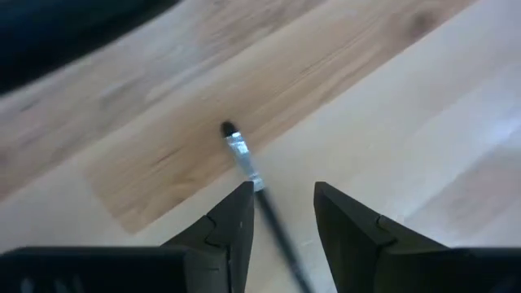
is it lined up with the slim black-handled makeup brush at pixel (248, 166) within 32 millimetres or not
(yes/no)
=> yes
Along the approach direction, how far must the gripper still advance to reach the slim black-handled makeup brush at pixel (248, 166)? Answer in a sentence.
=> In the pointing direction, the distance still to close between the jaws and the slim black-handled makeup brush at pixel (248, 166) is 2.5 centimetres.
